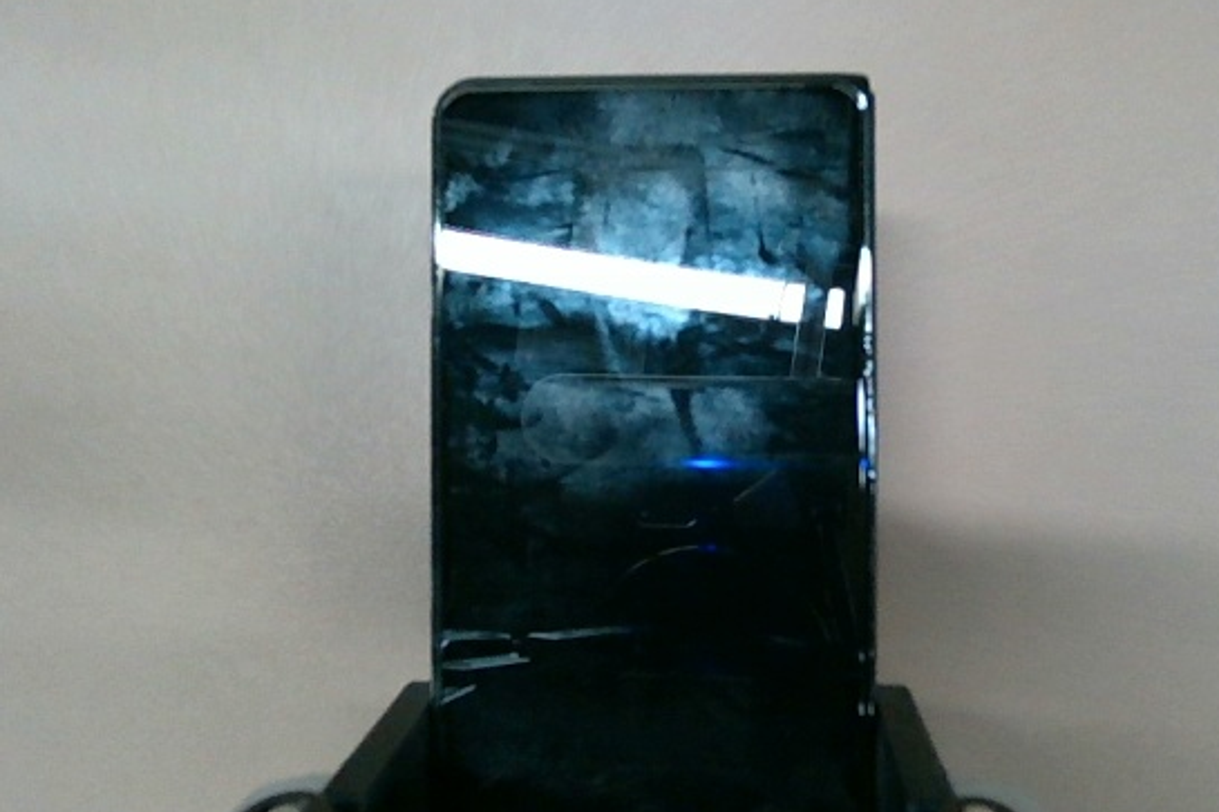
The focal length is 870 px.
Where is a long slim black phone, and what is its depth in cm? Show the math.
Position in the image: (654, 267)
Opposite edges: (435, 507), (873, 507)
Apparent size = 873 - 435 = 438 px
Physical size ≈ 6.9 cm
Depth = focal length × physical size / apparent size = 870 × 6.9 / 438 = 13.7 cm
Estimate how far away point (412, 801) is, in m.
0.136
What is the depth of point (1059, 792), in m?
0.205
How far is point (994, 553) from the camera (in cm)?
20.2
